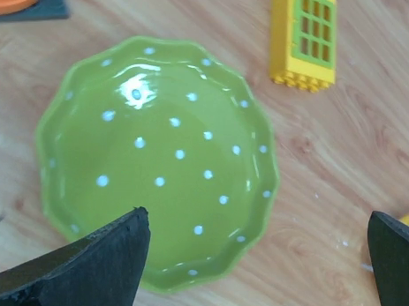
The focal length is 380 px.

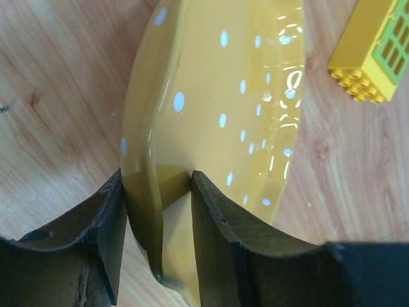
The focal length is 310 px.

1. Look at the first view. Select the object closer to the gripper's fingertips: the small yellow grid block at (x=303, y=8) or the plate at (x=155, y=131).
plate
